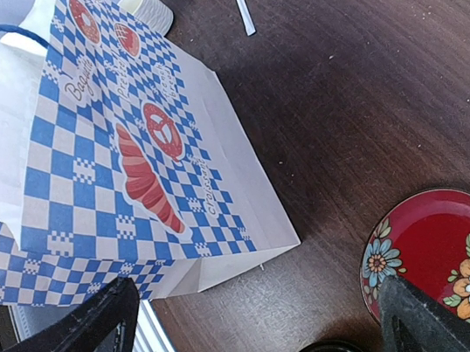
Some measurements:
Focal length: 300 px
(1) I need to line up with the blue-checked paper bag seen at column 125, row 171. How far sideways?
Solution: 70 millimetres left, roughly.
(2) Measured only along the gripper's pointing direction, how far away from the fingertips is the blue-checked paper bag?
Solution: About 66 millimetres, forward only.
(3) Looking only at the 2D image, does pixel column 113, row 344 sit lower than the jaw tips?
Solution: Yes.
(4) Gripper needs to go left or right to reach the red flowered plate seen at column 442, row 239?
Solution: Pretty sure it's right.
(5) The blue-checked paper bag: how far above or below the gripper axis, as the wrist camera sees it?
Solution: It's 13 millimetres up.
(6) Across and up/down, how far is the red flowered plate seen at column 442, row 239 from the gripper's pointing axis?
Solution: Move the gripper 186 millimetres right and 100 millimetres down.
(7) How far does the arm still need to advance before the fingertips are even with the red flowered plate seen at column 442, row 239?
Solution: 121 millimetres along the approach axis.
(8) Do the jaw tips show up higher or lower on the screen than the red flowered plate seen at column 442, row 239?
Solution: The jaw tips are lower in the image.
